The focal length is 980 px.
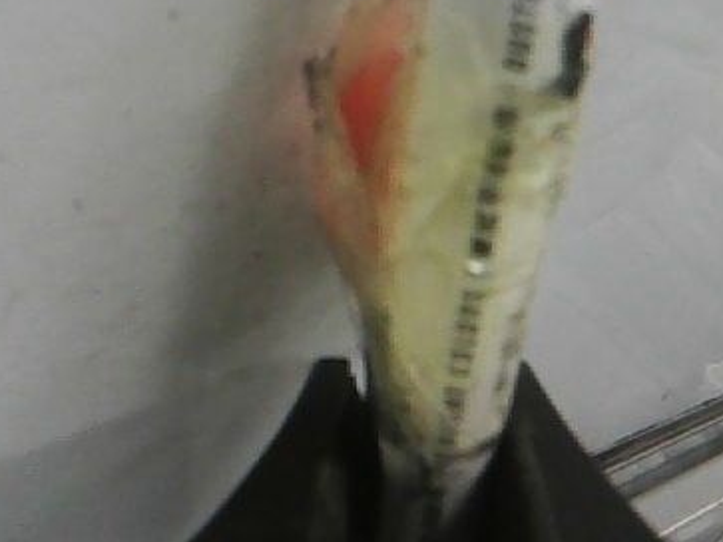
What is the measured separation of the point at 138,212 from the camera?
0.093 m

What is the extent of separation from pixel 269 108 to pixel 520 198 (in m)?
0.032

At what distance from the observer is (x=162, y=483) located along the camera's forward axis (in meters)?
0.127

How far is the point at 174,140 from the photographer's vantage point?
9.0 cm

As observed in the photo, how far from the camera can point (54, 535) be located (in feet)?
0.401

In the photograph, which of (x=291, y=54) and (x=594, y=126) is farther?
(x=594, y=126)

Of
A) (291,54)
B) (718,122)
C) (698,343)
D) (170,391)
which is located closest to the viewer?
(291,54)

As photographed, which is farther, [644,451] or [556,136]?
[644,451]

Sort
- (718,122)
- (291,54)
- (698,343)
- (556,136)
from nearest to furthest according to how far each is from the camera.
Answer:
(556,136), (291,54), (718,122), (698,343)

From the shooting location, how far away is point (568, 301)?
16.1cm

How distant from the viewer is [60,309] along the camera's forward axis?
0.097 meters

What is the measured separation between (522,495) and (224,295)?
40mm

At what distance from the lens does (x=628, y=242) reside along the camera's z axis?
15.8cm

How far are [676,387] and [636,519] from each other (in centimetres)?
14.2

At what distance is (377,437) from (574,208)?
5.8cm

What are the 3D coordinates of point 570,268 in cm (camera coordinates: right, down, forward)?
(3.3, 0.0, 15.3)

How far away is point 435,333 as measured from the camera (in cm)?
8.1

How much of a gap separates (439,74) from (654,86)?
73mm

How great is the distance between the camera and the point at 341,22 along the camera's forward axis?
3.50 inches

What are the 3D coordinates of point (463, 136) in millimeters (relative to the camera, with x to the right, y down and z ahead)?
(7, -10, 70)

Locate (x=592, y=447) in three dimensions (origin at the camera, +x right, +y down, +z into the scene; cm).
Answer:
(4.9, 3.7, 21.2)

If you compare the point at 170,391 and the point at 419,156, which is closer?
the point at 419,156
